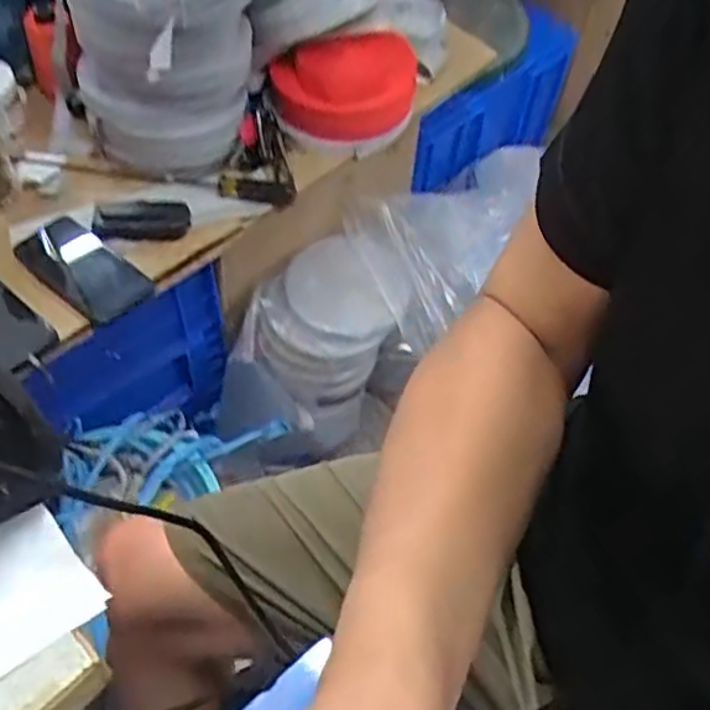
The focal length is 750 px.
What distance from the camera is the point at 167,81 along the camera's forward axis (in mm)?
874

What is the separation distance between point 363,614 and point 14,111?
40.67 inches

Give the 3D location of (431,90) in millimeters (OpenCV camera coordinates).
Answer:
(113, -392, 1116)

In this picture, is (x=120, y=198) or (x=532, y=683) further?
(x=120, y=198)

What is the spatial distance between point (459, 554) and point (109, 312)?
633 millimetres

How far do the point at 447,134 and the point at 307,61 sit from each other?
0.416 metres

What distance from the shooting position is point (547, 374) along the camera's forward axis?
381 millimetres

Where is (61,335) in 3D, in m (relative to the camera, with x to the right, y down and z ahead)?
(-0.316, -0.021, 0.811)

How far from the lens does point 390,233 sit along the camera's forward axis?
1164 mm

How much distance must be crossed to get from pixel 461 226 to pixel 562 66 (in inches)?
24.79

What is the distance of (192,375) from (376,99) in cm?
47.9

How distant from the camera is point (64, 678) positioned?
367 mm

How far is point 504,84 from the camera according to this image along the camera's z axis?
4.832ft

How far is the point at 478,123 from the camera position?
1446mm

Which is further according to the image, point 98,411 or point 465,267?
point 465,267

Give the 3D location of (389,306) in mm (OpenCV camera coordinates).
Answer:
(50, -73, 1117)

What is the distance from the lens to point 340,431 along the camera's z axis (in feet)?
4.021

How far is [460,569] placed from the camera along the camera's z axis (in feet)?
0.964

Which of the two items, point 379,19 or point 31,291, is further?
point 379,19

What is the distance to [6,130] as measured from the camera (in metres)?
1.000

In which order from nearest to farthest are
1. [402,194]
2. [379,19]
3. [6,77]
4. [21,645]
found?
[21,645] → [6,77] → [379,19] → [402,194]

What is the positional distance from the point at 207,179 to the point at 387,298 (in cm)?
31.7

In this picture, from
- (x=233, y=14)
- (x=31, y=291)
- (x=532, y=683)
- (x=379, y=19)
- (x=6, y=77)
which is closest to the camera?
(x=532, y=683)
